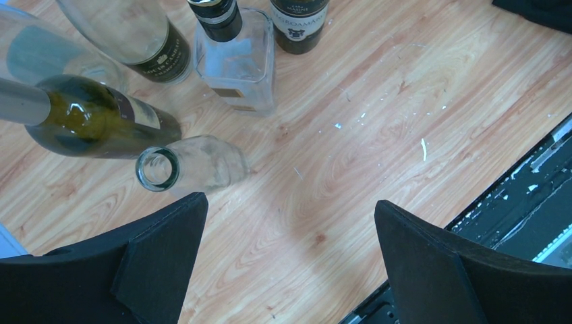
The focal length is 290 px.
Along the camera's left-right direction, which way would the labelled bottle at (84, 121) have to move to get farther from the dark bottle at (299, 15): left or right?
Left.
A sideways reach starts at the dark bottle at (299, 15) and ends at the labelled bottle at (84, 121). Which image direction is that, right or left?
Left.
